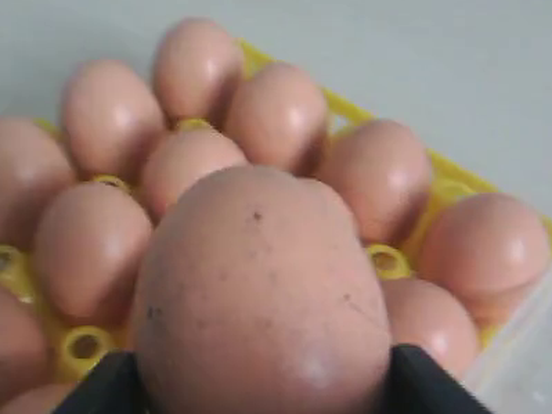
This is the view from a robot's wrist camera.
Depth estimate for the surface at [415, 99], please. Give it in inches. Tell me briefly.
About 15.1 inches from the camera.
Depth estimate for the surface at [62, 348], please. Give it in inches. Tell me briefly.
About 8.5 inches from the camera.
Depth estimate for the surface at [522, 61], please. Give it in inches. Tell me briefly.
About 16.1 inches from the camera.
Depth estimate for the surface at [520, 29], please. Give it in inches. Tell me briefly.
About 16.9 inches from the camera.
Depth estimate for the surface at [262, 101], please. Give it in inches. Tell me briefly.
About 10.4 inches from the camera.
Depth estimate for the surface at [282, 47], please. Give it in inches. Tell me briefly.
About 16.1 inches from the camera.
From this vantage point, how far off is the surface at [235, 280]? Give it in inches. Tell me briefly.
4.0 inches from the camera.
